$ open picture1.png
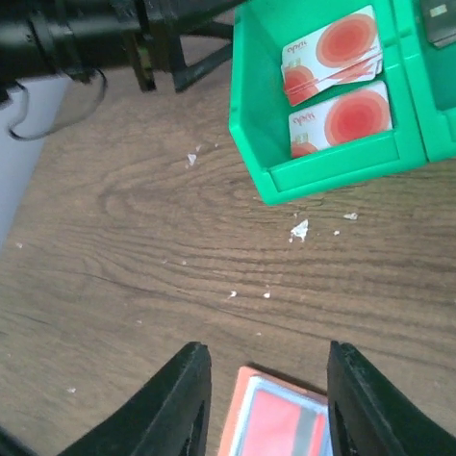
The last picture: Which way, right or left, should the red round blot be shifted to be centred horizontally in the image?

Left

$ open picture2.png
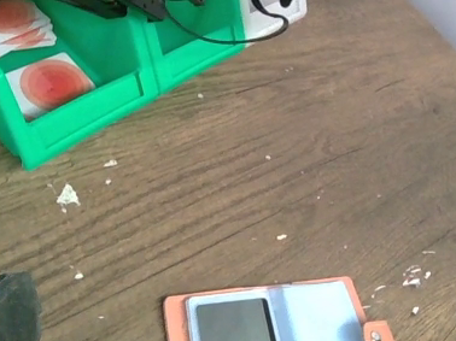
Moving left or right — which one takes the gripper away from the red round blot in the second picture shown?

Right

